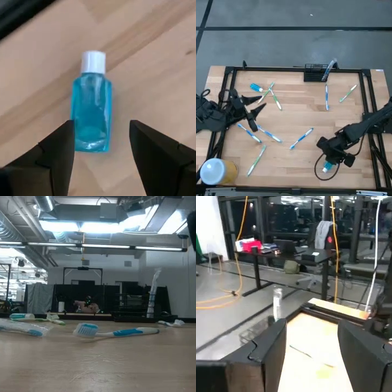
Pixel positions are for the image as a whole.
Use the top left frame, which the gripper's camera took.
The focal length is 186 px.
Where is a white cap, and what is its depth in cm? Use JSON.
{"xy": [93, 62], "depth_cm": 16.8}
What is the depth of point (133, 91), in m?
0.181
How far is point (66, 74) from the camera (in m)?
0.191
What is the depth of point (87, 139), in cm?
16.8
